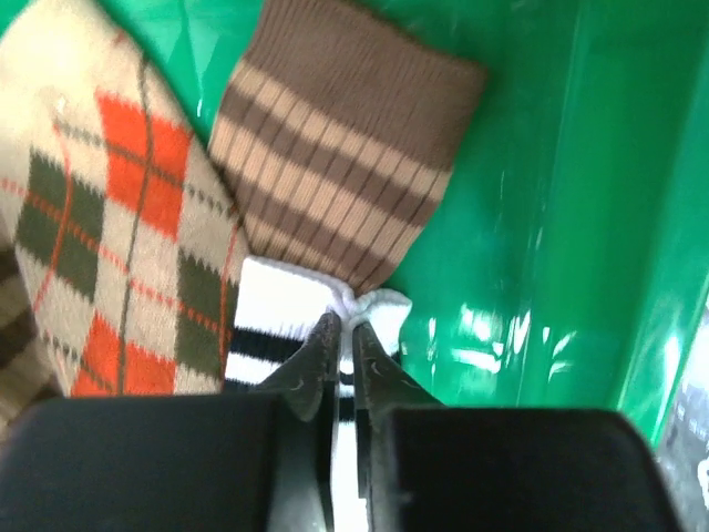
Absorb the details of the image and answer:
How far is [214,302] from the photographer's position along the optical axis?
0.462ft

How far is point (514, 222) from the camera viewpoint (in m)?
0.130

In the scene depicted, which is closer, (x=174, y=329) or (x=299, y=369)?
(x=299, y=369)

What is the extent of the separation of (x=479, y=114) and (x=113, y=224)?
0.120 m

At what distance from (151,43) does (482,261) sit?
12.2 centimetres

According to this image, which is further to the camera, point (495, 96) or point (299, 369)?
point (495, 96)

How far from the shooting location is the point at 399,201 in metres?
0.129

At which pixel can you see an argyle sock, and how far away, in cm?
(122,222), 14.1 cm

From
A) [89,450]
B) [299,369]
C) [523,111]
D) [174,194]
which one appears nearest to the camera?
[89,450]

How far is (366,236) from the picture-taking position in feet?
0.438

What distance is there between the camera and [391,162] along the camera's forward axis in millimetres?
124

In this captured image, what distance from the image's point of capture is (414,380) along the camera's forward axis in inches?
3.45

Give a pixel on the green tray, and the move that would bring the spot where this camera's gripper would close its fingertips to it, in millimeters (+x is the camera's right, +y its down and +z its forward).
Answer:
[532, 222], offset (55, -34, -20)

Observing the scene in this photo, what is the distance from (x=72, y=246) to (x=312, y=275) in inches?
3.24

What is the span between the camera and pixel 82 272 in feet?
0.469

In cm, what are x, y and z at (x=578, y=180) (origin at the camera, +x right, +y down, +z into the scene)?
(6.3, -2.5, 12.1)

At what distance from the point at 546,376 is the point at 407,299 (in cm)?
5.5

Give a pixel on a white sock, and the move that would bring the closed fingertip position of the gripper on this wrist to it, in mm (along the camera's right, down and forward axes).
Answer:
(277, 321), offset (-23, -3, -10)

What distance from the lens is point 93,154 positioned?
140mm

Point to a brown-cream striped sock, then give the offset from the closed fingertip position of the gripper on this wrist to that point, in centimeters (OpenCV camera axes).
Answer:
[343, 166], offset (-0.2, -5.0, -2.2)

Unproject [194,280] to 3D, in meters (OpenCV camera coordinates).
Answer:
(-0.052, 0.004, 0.139)
